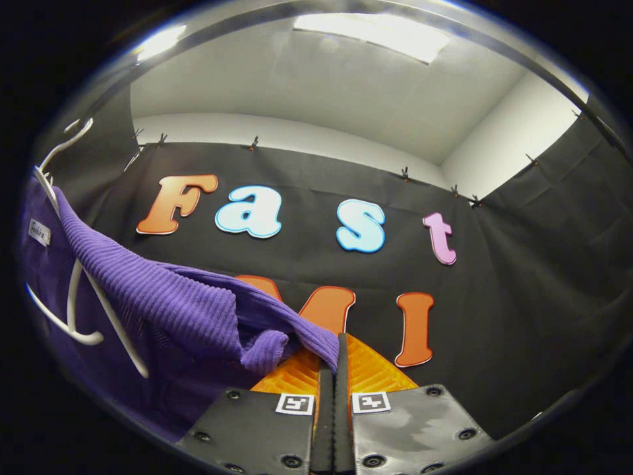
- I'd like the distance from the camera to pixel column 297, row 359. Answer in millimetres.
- 97 mm
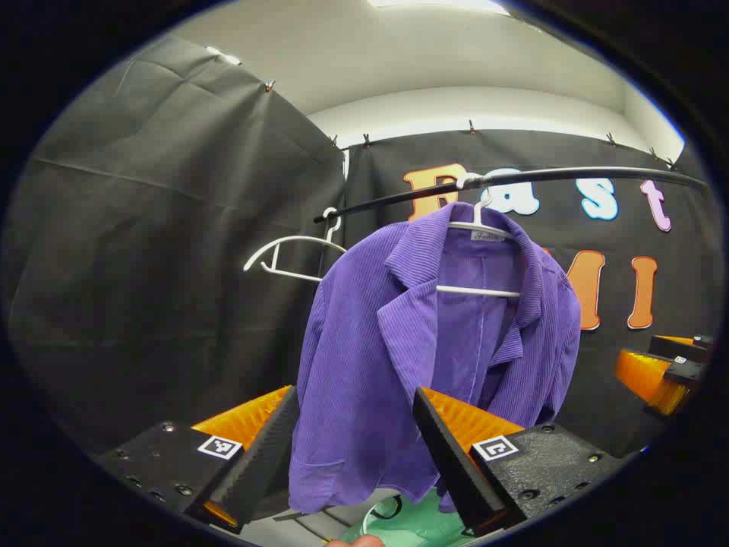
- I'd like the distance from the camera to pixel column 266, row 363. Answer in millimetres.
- 676 mm
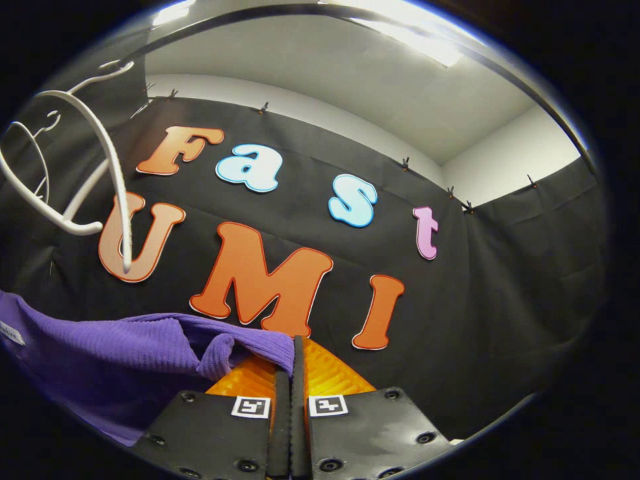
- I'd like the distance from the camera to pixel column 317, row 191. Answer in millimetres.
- 805 mm
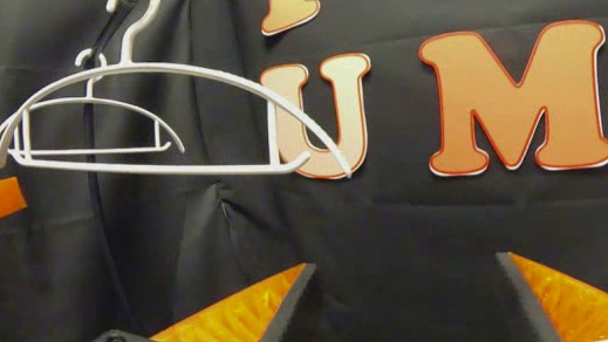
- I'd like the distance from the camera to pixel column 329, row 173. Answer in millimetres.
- 898 mm
